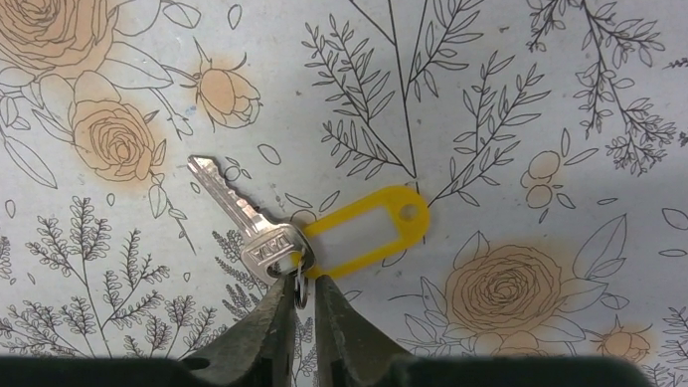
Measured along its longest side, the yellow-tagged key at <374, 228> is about 4.1 centimetres.
